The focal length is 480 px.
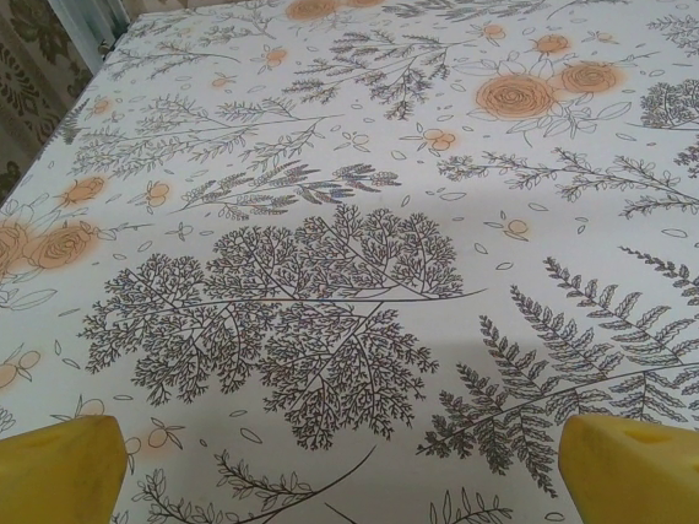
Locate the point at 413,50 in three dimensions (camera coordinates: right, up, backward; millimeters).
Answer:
(40, 130, -293)

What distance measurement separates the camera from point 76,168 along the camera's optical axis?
26.9cm

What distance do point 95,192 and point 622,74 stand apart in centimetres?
28.7

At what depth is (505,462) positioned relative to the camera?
0.471 feet

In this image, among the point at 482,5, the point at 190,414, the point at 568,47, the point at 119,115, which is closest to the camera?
the point at 190,414

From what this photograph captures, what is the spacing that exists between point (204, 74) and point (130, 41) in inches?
3.79

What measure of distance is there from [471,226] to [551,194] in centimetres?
3.9

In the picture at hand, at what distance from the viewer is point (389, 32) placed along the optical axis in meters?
0.312

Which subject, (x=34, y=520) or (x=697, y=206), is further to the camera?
(x=697, y=206)

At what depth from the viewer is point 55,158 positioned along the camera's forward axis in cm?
27.8

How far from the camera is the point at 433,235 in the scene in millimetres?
202

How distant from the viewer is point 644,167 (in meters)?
0.208

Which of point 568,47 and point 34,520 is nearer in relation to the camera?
point 34,520

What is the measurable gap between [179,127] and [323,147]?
0.308 ft

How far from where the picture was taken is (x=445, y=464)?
0.479ft

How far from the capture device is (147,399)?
17.4 cm

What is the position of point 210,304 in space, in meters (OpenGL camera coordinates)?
(-0.057, -0.018, -0.196)

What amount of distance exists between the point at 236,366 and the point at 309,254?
5.6 centimetres

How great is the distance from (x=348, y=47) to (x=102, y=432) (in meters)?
0.283

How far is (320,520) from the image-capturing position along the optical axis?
141 mm

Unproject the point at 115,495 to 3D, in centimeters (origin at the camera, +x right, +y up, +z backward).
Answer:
(-4.5, -4.5, -9.1)

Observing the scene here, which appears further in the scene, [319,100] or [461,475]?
[319,100]

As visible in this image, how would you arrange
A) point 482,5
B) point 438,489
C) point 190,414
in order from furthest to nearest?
point 482,5
point 190,414
point 438,489
